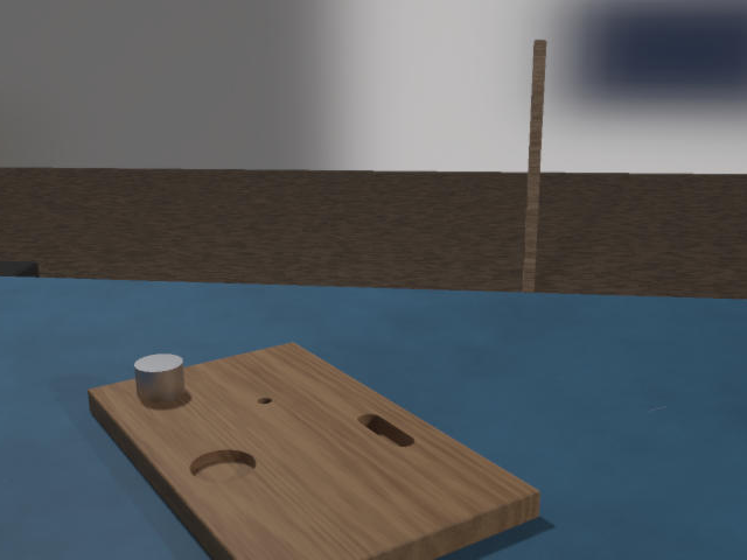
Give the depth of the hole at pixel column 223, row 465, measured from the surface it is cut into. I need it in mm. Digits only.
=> 4
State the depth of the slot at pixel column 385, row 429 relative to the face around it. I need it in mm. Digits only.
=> 7
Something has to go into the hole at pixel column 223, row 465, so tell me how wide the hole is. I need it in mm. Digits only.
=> 22
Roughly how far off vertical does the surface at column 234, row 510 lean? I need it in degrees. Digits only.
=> 90
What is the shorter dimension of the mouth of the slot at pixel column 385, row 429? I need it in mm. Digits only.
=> 9
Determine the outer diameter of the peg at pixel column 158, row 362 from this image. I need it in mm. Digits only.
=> 19
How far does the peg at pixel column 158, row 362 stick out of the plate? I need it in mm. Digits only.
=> 13
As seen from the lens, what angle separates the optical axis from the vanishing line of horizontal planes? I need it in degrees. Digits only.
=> 17
